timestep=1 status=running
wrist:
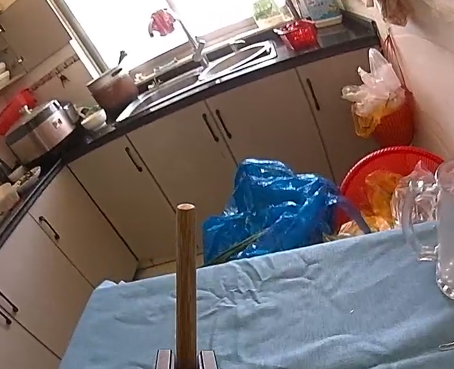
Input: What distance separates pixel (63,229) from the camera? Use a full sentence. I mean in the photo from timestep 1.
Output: Measured from the camera, pixel (63,229) is 4.5 feet away.
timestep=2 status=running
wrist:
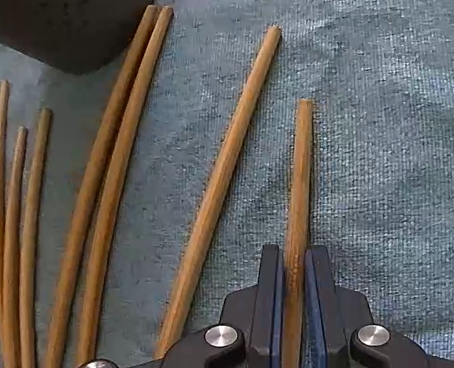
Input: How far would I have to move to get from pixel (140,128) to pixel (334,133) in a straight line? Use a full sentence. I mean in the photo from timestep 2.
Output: A string stretched from pixel (140,128) to pixel (334,133) would measure 0.3 feet.
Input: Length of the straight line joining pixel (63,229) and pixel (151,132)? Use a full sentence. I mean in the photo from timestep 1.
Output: A string stretched from pixel (63,229) to pixel (151,132) would measure 1.8 feet.
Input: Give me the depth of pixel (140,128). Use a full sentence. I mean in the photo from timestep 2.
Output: The distance from the camera to pixel (140,128) comes out to 0.5 feet.
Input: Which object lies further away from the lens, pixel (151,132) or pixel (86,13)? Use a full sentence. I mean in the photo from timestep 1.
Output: Of pixel (151,132) and pixel (86,13), the more remote from the camera is pixel (86,13).
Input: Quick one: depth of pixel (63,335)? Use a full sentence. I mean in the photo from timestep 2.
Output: From the lens, pixel (63,335) is about 0.6 feet away.
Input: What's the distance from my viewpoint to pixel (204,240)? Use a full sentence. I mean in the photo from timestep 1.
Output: The distance between the lens and pixel (204,240) is 2.8 feet.
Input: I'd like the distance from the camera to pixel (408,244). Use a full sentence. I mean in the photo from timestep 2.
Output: The scene depth at pixel (408,244) is 0.4 feet.
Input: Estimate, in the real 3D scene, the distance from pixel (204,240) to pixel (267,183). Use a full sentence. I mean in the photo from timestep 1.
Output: Pixel (267,183) lies at a distance from pixel (204,240) of about 0.7 feet.
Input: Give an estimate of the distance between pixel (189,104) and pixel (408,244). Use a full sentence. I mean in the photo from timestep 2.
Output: The estimated distance from pixel (408,244) to pixel (189,104) is 0.3 feet.
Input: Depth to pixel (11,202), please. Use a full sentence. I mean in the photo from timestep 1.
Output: The distance from the camera to pixel (11,202) is 4.1 feet.
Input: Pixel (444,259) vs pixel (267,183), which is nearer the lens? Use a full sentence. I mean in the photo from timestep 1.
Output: Of pixel (444,259) and pixel (267,183), nearest the camera position is pixel (444,259).
